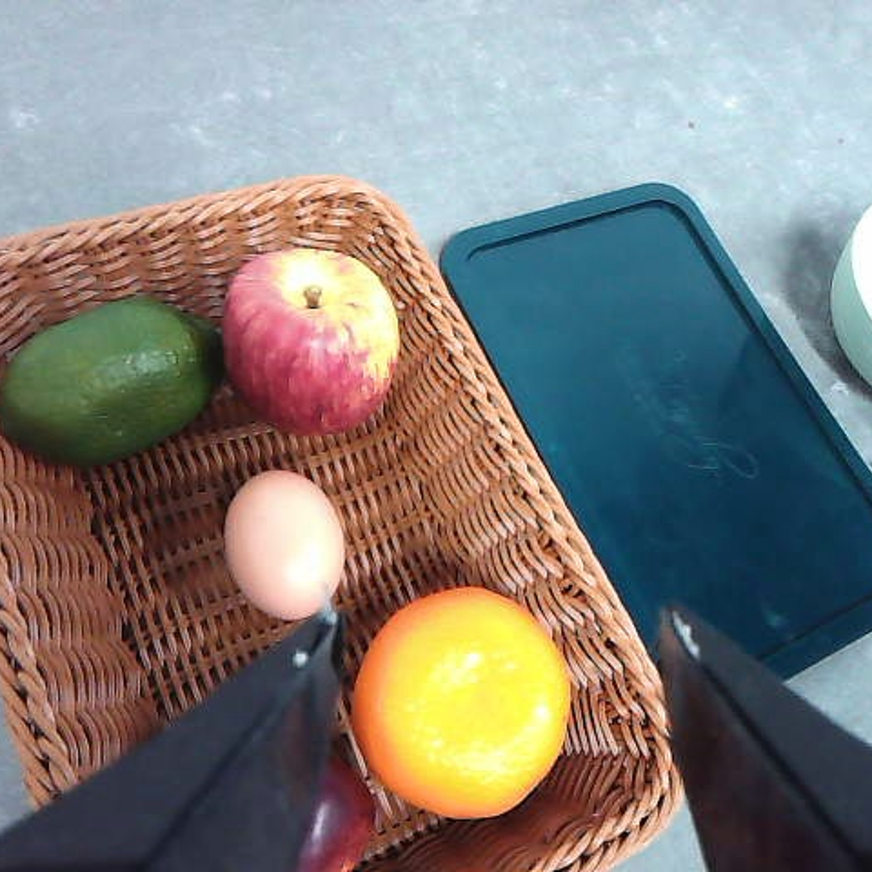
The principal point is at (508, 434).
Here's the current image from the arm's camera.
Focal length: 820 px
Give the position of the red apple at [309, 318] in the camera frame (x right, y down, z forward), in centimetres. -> [-7.5, -4.4, 31.3]
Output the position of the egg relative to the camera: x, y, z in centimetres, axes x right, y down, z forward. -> [-8.5, 3.7, 30.8]
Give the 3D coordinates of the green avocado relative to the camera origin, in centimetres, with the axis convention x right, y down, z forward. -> [-14.3, -2.3, 30.8]
